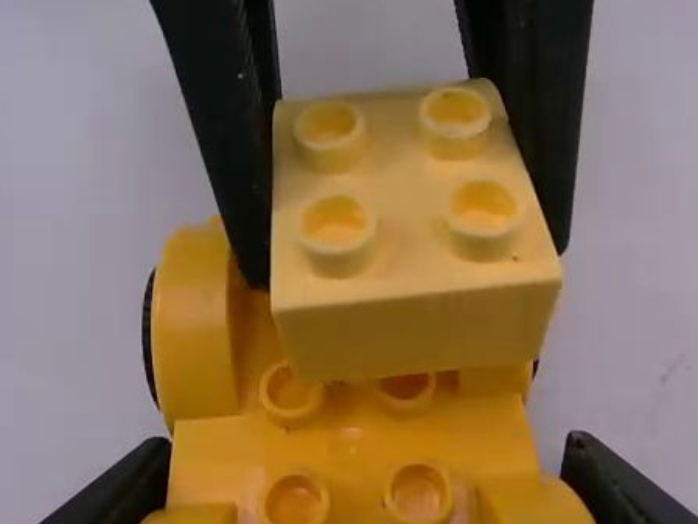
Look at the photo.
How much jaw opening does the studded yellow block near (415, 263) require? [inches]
1.3 inches.
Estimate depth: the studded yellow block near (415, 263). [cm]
7.1 centimeters.
